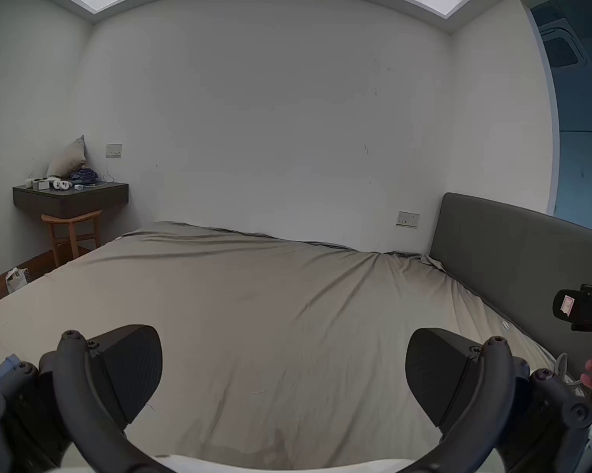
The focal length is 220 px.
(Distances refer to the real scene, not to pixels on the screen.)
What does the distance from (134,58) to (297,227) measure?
1833mm

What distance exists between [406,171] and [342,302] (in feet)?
3.322

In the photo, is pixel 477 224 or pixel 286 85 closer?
pixel 477 224

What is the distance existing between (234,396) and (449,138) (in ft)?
5.961

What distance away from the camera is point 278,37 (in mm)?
1018

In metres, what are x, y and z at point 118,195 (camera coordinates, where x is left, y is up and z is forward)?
(1.243, 0.270, 1.191)

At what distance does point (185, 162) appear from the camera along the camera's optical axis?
1.251 meters

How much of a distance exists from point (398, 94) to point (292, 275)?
1.313 metres

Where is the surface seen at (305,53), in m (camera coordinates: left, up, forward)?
(-0.071, 1.151, 1.062)

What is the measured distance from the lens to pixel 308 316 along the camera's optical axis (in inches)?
26.79

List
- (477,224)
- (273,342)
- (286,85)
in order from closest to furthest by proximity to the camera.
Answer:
(273,342)
(477,224)
(286,85)

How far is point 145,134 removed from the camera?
1.173m

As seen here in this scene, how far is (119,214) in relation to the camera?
1.336 m

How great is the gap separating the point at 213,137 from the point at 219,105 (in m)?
0.213

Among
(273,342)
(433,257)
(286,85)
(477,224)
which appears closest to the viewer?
(273,342)

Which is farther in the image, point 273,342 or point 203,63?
point 203,63

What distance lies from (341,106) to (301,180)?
0.538 meters

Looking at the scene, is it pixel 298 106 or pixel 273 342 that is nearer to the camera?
pixel 273 342

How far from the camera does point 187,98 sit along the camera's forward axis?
1.121m

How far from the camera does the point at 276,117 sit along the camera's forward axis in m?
1.191

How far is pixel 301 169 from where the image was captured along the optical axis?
129.0 cm

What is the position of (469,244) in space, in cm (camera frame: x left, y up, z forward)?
(-101.8, -6.5, 103.0)

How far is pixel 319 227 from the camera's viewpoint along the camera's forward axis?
1400 millimetres
